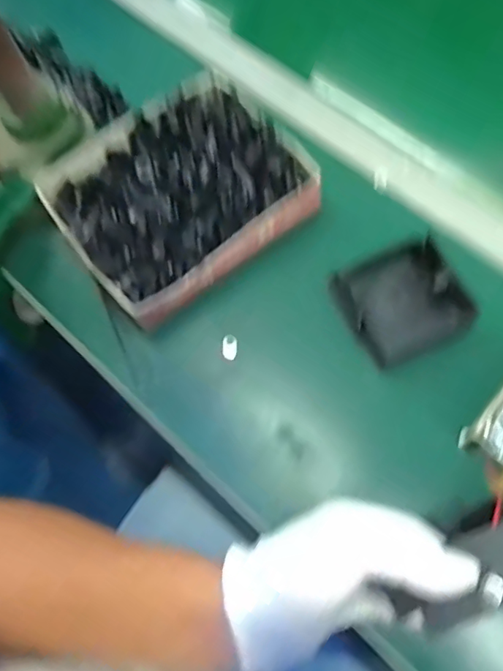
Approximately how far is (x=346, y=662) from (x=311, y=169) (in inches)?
17.88

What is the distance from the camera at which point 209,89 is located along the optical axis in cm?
49.5

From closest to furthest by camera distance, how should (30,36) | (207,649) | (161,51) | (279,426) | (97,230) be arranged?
(207,649) < (279,426) < (97,230) < (30,36) < (161,51)

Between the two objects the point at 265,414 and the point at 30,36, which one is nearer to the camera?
the point at 265,414

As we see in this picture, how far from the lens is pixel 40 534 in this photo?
0.34 meters

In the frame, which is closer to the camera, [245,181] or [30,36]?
[245,181]

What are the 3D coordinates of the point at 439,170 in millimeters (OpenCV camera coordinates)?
(234, -205, 659)

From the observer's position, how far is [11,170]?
1.590ft

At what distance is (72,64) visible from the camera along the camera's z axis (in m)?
0.56

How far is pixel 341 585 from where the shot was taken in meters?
0.28

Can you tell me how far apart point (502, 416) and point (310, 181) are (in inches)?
9.64

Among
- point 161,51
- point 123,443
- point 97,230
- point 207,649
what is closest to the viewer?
point 207,649

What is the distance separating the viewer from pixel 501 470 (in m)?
0.35

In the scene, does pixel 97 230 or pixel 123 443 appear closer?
pixel 97 230

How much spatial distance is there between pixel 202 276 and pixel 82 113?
8.19 inches

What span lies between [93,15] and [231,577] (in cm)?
66.5

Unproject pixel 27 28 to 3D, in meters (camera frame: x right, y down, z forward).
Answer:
(-0.233, -0.320, 0.569)

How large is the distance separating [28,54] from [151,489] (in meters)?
0.47

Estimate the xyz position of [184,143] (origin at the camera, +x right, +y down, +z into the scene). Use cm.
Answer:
(-5.9, -17.1, 48.1)

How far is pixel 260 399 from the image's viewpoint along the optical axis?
0.43 meters

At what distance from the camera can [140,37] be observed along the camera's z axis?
677 mm

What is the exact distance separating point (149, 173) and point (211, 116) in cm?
7.7

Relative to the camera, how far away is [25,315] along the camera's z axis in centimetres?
49.9
